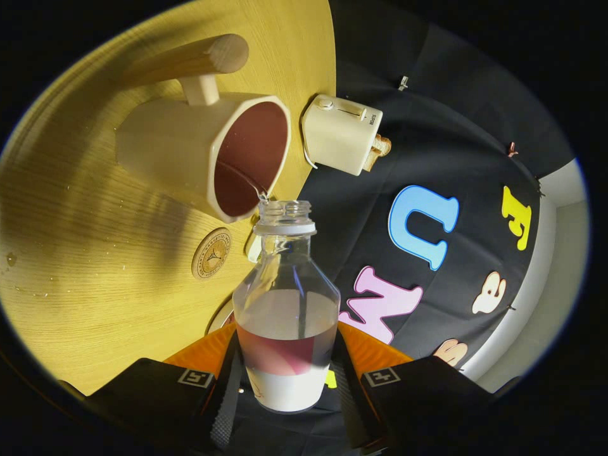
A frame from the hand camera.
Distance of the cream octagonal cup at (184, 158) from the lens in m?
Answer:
0.070
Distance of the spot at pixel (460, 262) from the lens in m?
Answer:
0.676
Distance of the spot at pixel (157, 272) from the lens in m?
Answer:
0.170
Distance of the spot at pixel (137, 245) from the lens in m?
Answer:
0.139
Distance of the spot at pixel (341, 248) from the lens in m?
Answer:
0.725
